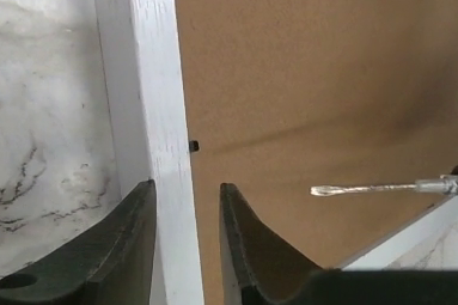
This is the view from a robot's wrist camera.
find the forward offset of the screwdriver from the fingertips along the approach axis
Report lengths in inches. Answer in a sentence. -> Projected onto the approach axis, the distance from the fingertips to the screwdriver comes to 1.1 inches.
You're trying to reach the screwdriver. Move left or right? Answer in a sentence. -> Compared with the jaws, the screwdriver is off to the right.
